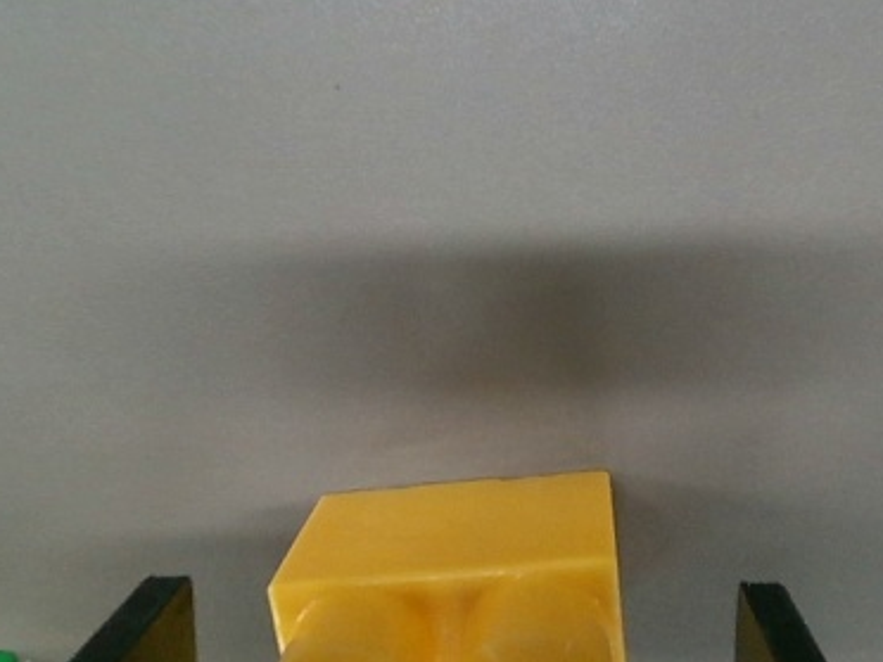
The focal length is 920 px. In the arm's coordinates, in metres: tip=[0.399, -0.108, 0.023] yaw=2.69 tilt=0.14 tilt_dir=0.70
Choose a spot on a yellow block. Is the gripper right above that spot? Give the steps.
Yellow block: pixel (468, 551)
Going straight down, the gripper lands at: (469, 602)
Error right in the picture: about -0.001 m
Error up in the picture: about 0.006 m
Picture right, in the arm's axes = (cos(yaw), sin(yaw)) = (cos(2.69), sin(2.69)) = (-0.900, 0.436)
Picture up, in the arm's axes = (-sin(yaw), cos(yaw)) = (-0.436, -0.900)
Move = error right * picture right + error up * picture up = -0.001 * (-0.900, 0.436) + 0.006 * (-0.436, -0.900) = (-0.002, -0.006) m
New position = tip + move = (0.399, -0.108) + (-0.002, -0.006) = (0.397, -0.114) m
Distance to move = sqrt((-0.002)^2 + (-0.006)^2) = 0.006 m
Lined up (within 0.02 m)? 0.006 < 0.02, so yes
